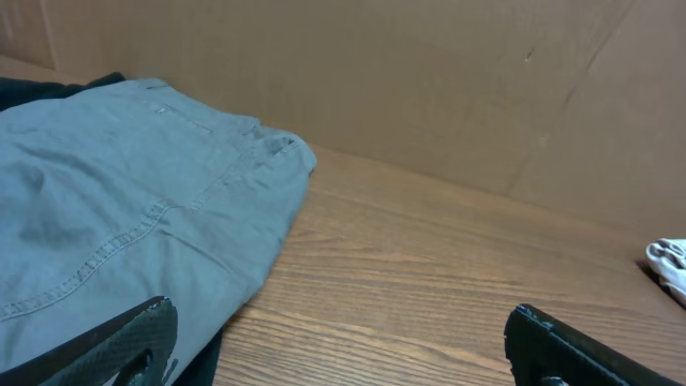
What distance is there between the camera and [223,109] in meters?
0.59

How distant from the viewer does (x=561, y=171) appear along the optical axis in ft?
2.08

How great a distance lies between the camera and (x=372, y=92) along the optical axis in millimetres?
562

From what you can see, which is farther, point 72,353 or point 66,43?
point 66,43

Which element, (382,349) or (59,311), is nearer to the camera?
(59,311)

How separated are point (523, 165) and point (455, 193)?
0.14 metres

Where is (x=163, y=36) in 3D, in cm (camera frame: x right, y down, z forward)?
(-27.5, -23.9, 52.4)

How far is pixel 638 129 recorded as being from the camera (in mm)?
587

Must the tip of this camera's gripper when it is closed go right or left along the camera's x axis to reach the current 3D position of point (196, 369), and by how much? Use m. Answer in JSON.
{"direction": "left", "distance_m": 0.093}

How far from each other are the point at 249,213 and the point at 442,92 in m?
0.38

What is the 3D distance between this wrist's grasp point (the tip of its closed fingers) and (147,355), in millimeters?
48

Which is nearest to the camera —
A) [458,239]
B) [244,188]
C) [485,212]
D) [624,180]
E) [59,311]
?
[59,311]

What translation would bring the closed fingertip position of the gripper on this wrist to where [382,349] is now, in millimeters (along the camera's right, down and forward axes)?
(33, 97, 199)

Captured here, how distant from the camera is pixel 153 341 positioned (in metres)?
0.09

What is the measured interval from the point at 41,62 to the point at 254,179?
0.46 meters

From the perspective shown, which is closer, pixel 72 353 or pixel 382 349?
pixel 72 353

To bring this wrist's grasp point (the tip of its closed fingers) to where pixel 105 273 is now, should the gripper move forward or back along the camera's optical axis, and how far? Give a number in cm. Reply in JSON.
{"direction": "forward", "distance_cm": 12.4}

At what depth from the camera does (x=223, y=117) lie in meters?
0.51

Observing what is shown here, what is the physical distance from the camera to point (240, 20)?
50.8 cm

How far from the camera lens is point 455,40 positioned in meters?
0.51

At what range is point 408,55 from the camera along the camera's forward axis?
1.731 feet

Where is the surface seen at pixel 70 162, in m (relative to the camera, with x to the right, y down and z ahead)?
(-0.228, -0.026, 0.287)

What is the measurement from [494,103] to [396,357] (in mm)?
445

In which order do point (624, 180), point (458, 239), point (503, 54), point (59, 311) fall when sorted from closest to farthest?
point (59, 311), point (458, 239), point (503, 54), point (624, 180)

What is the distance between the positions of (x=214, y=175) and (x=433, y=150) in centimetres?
38.5

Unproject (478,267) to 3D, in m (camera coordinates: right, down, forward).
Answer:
(0.169, 0.092, 0.438)

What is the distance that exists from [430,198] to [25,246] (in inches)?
19.17
